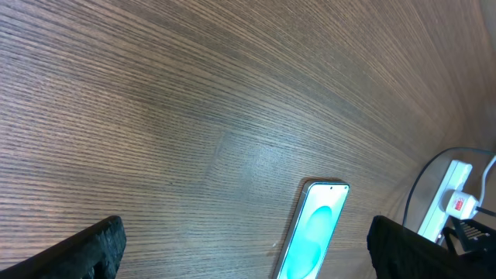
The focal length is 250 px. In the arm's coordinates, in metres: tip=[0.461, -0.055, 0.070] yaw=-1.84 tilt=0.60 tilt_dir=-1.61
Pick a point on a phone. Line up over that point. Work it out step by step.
Phone: at (324, 194)
Going straight down, the gripper lands at: (175, 157)
Offset right in the picture ≈ 0.144 m
Offset up in the picture ≈ -0.069 m
Picture right, in the arm's axes = (cos(yaw), sin(yaw)) = (cos(-1.84), sin(-1.84)) = (-0.266, -0.964)
Picture up, in the arm's axes = (-sin(yaw), cos(yaw)) = (0.964, -0.266)
Move = offset right × picture right + offset up × picture up = 0.144 × (-0.266, -0.964) + (-0.069) × (0.964, -0.266) = (-0.105, -0.120) m
Target = tip + move = (0.461, -0.055) + (-0.105, -0.120) = (0.356, -0.175) m
Distance to move = √((-0.105)² + (-0.120)²) = 0.159 m
Lined up to begin with (within 0.02 m)? 0.159 ≥ 0.02, so no
